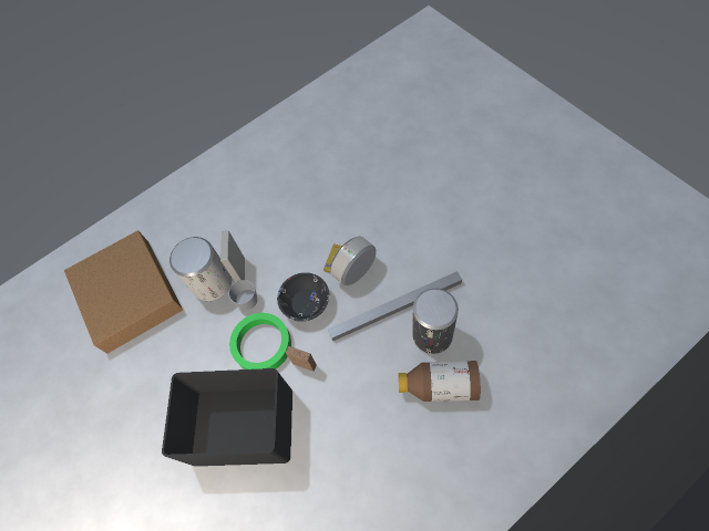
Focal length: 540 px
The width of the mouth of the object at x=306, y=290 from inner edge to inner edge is 8cm.
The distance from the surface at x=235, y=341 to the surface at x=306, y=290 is 15cm.
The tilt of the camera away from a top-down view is 27 deg.
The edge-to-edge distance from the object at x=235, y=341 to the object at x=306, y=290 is 1cm.
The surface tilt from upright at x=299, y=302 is 90 deg.
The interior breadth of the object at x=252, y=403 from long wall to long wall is 11cm.
